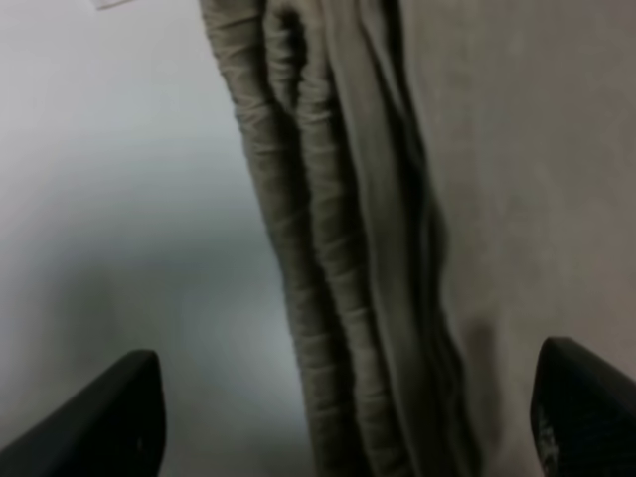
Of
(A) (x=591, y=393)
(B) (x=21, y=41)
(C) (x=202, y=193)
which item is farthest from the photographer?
(C) (x=202, y=193)

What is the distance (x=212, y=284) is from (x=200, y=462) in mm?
41

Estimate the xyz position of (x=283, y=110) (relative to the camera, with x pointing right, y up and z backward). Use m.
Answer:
(-0.008, 0.031, -0.150)

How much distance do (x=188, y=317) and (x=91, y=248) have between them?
0.089 feet

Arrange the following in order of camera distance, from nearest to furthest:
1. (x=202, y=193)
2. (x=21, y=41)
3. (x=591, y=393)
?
1. (x=591, y=393)
2. (x=21, y=41)
3. (x=202, y=193)

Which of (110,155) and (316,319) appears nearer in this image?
(110,155)

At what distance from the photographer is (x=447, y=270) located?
0.147 m

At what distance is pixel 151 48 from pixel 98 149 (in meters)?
0.027

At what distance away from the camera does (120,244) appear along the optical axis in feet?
0.427

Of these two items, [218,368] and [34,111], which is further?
[218,368]

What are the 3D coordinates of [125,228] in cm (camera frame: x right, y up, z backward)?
(-4.1, 0.2, -13.1)

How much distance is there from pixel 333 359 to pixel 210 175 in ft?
0.189

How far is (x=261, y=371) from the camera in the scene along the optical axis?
15.3 centimetres

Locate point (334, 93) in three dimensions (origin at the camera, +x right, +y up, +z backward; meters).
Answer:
(0.004, 0.033, -0.142)

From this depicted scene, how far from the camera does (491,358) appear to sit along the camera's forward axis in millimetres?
150

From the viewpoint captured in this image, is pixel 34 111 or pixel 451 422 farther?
pixel 451 422

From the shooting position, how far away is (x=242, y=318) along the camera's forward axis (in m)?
0.150

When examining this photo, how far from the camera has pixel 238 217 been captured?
15.1 cm

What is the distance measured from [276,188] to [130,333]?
0.163 ft

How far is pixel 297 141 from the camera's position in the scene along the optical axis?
15.1cm

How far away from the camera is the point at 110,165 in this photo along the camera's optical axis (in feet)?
0.425

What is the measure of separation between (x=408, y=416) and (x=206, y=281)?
59 millimetres

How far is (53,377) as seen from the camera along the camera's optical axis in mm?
120
